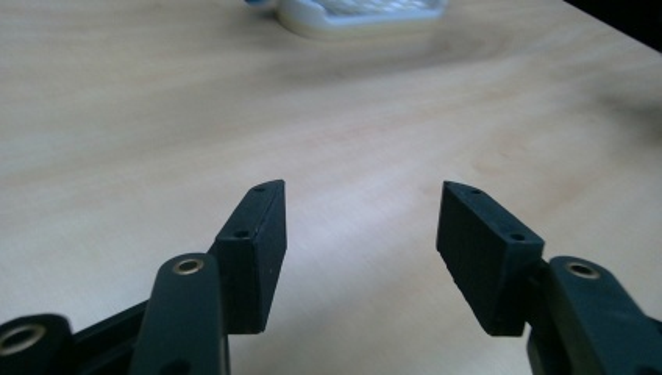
dist the surface at 10,239 to the surface at 434,182 (centimeters): 19.6
closer: the surface at 169,214 or the surface at 80,296: surface at 80,296
the surface at 10,239 distance from viewpoint (centimeters): 12.8
